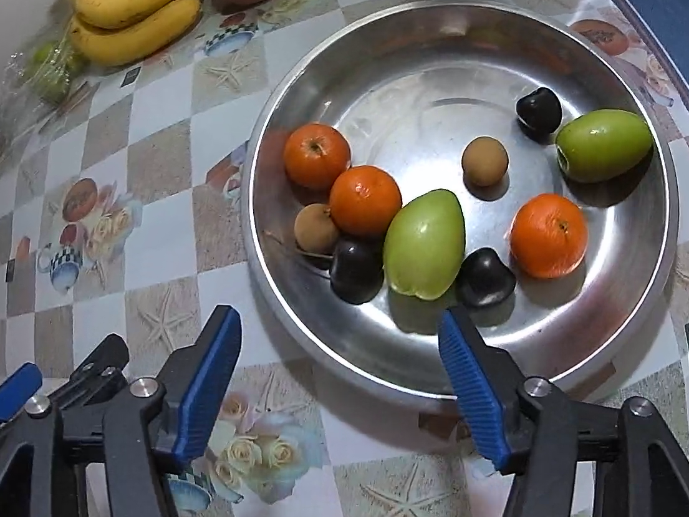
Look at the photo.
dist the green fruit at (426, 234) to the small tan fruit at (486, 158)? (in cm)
About 5.5 centimetres
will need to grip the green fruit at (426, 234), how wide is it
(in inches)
About 1.4 inches
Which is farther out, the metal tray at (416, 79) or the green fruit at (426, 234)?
The metal tray
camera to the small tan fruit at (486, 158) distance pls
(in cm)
About 17.9 centimetres
